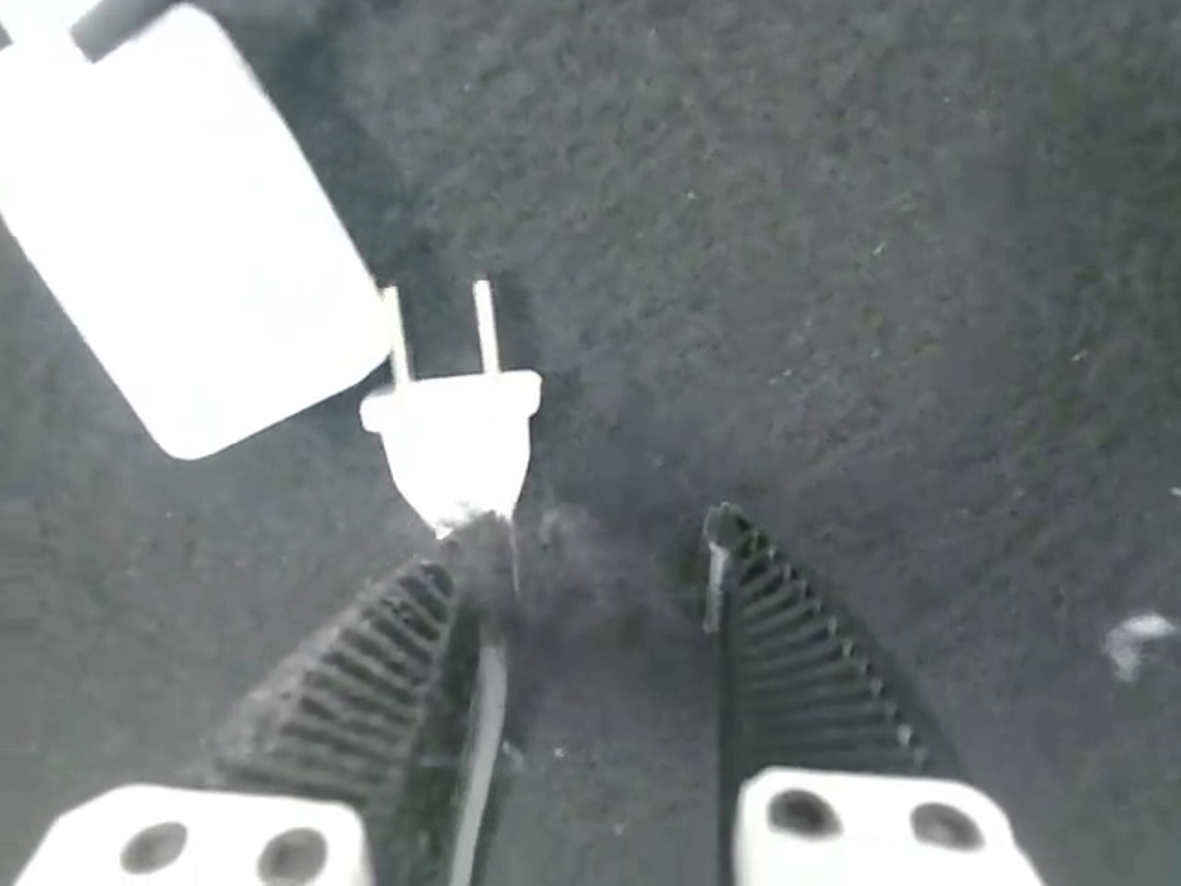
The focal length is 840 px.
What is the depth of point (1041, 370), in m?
0.13
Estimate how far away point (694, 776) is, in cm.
15.3
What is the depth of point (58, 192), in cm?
10.3
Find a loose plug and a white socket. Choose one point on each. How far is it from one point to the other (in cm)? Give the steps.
Loose plug: at (453, 445), depth ~ 12.2 cm
White socket: at (187, 242), depth ~ 10.5 cm
Difference in the image plane ~ 4.0 cm
Depth difference = 12.2 - 10.5 = 1.7 cm
Distance = sqrt(difference in the image plane**2 + depth difference**2) = sqrt(4.0**2 + 1.7**2) = 4.3 cm
